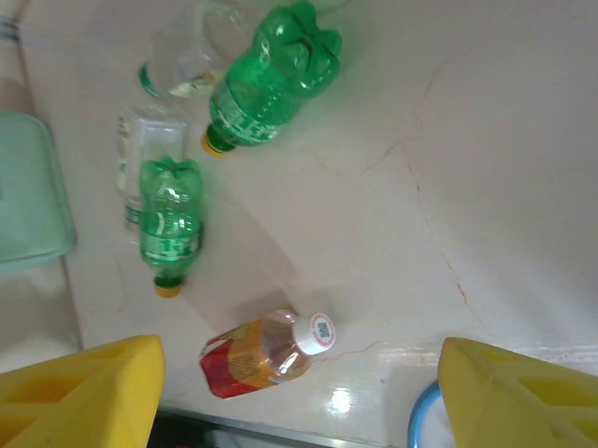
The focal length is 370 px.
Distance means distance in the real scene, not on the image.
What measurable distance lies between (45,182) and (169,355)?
1.233 feet

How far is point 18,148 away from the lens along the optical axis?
59.4 centimetres

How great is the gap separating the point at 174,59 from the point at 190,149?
0.344ft

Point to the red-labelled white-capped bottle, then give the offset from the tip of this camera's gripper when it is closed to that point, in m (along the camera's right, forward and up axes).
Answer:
(262, 353), offset (-0.029, 0.194, -0.068)

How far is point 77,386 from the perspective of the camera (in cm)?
6.8

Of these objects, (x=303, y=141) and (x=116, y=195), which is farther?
(x=116, y=195)

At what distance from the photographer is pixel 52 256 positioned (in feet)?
1.958

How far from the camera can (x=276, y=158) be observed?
331mm

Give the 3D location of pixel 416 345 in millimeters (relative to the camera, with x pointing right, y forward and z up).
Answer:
(87, 268, -89)

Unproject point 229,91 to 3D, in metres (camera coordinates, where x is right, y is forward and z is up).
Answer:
(-0.050, 0.272, 0.099)

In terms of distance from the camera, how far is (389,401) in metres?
0.286

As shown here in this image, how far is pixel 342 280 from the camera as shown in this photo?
301mm

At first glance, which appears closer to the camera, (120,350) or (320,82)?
(120,350)

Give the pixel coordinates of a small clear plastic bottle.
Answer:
(140, 154)

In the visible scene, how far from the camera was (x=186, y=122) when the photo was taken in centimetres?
40.2

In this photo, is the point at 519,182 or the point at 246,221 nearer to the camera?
the point at 519,182

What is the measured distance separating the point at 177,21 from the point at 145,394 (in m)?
0.318

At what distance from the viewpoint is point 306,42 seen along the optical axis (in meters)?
0.234

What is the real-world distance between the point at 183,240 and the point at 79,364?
0.310 metres
